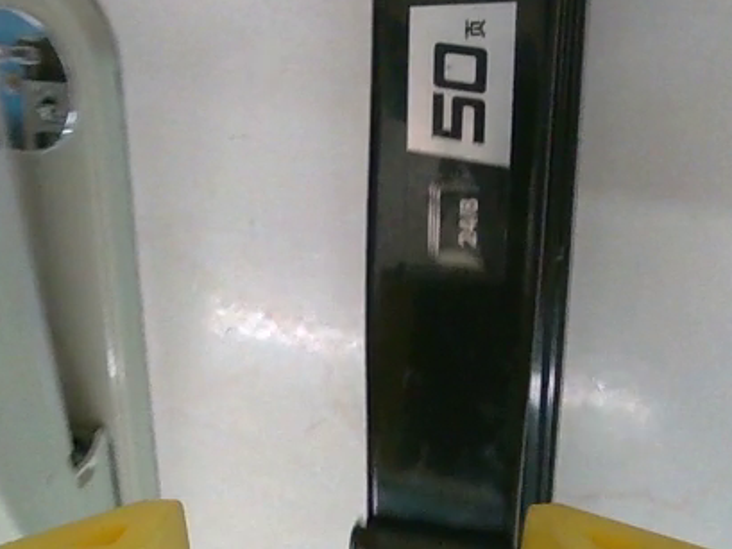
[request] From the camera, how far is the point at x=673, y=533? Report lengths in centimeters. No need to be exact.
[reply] Roughly 15 centimeters.
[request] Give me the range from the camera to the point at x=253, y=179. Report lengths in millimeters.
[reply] It's about 143 millimeters away.
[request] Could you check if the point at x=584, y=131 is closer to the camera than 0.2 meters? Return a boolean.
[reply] True
